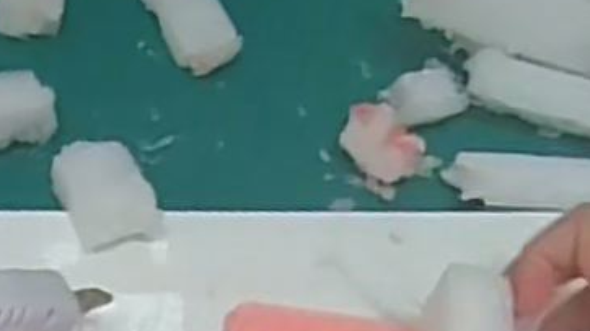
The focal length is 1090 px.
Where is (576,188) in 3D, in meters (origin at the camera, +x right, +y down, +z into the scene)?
(0.115, 0.009, 0.467)

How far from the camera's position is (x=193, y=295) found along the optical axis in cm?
42.2

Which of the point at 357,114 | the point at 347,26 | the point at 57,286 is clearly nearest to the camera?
the point at 57,286

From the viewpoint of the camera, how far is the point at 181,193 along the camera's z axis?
46.1 cm

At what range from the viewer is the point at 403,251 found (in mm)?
451

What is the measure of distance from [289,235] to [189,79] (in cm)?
9.9

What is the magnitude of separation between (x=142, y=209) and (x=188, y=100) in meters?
0.084

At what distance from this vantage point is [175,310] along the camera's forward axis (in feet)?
1.365

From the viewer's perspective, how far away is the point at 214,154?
1.570 ft

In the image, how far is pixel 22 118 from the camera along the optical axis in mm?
449

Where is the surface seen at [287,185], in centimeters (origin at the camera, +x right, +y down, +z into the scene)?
(-0.3, 0.8, 47.3)

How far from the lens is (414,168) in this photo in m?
0.478

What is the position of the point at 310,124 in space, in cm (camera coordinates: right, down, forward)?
(0.7, -1.8, 49.5)

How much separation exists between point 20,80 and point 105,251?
0.279 ft

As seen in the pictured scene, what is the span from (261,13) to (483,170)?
136mm

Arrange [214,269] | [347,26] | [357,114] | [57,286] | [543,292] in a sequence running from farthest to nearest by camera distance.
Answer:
[347,26] → [357,114] → [214,269] → [543,292] → [57,286]

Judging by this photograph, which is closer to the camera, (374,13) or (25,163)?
(25,163)

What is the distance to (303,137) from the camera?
0.490 m

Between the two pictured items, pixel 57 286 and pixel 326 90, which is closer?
pixel 57 286

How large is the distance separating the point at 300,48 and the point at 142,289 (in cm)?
15.8

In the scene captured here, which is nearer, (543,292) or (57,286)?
(57,286)

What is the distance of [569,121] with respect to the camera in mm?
496

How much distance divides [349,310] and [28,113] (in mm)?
155
